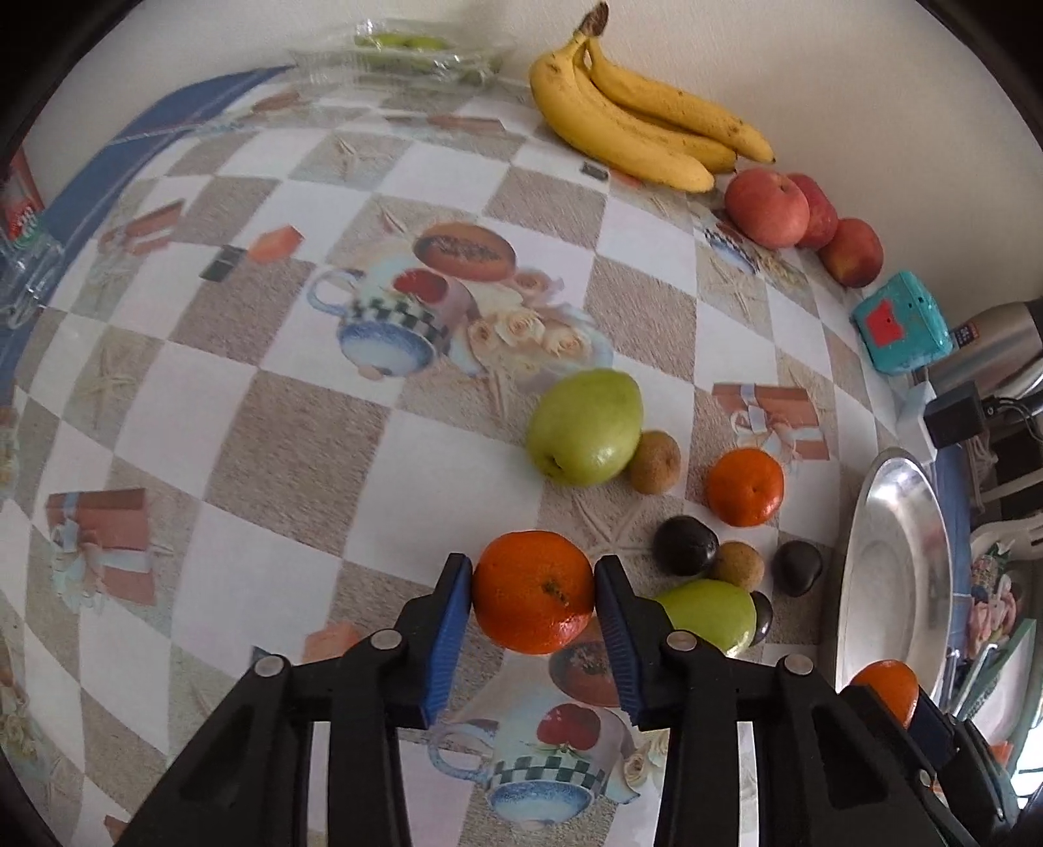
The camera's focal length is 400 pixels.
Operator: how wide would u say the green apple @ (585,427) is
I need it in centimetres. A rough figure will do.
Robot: Roughly 4 cm.
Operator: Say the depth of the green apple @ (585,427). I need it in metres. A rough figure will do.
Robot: Roughly 0.13 m.
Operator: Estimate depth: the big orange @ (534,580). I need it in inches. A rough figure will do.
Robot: 4 in or so.
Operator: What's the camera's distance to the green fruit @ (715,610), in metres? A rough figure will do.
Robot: Approximately 0.13 m.
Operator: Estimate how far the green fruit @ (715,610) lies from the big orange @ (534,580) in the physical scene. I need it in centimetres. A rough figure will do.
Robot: Straight line: 7 cm.
